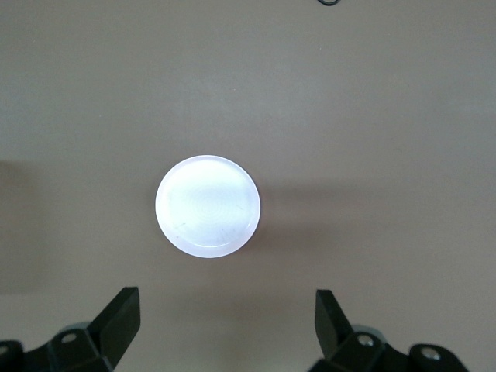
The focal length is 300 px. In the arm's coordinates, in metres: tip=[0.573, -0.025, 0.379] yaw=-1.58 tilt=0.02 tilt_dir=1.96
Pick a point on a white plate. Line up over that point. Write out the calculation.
White plate: pixel (207, 201)
Going straight down, the gripper lands at: (246, 194)
Gap right in the picture: about -0.070 m
Gap up in the picture: about -0.013 m
Picture right, in the arm's axes = (cos(yaw), sin(yaw)) = (cos(-1.58), sin(-1.58)) = (-0.009, -1.000)
Picture up, in the arm's axes = (-sin(yaw), cos(yaw)) = (1.000, -0.009)
Move = gap right * picture right + gap up * picture up = -0.070 * (-0.009, -1.000) + (-0.013) * (1.000, -0.009) = (-0.012, 0.070) m
Goal = tip + move = (0.573, -0.025) + (-0.012, 0.070) = (0.561, 0.045) m
Distance to move = sqrt((-0.012)^2 + 0.070^2) = 0.071 m
Lined up before the move (within 0.02 m)? 0.071 >= 0.02, so no
